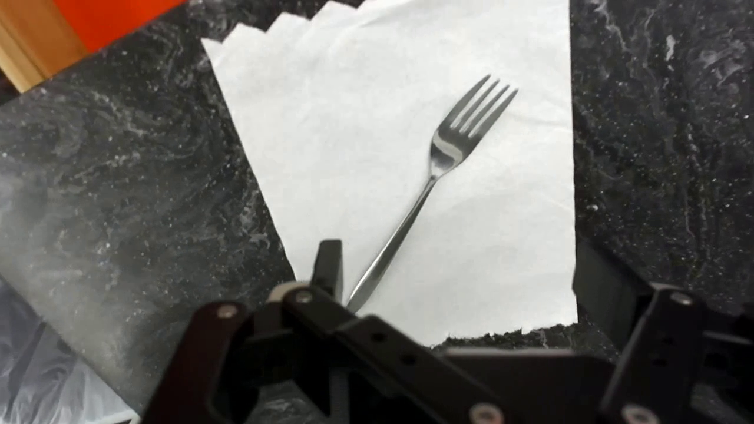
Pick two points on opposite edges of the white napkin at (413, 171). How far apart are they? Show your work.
True size ≈ 19.8 cm
Edge pixels: (256, 176), (572, 167)
Size in pixels = √((572 - 256)² + (176 - 167)²) = 316 px
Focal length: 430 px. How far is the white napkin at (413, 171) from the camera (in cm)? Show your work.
Depth = focal length × true size / size in pixels = 430 × 19.8 / 316 = 26.9 cm
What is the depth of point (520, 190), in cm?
27.4
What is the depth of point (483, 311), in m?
0.318
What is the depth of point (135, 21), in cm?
37.2
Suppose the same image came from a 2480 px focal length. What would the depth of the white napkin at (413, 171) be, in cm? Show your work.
Depth = focal length × true size / size in pixels = 2480 × 19.8 / 316 = 155.4 cm
